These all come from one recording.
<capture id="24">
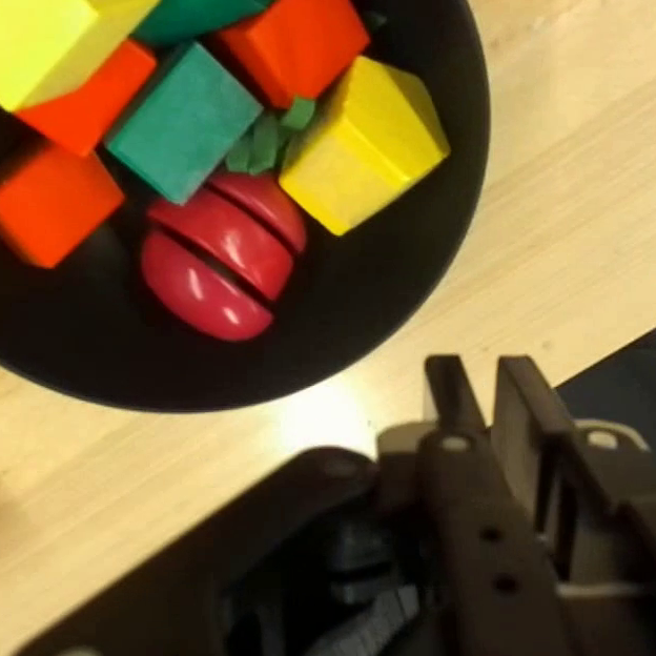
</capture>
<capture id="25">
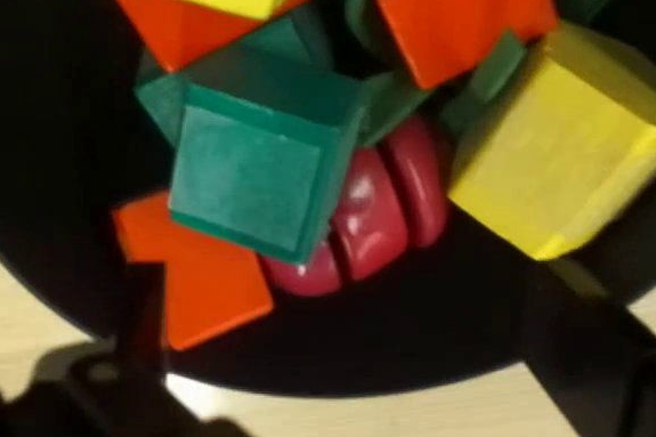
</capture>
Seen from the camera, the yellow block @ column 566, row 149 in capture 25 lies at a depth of 17 cm.
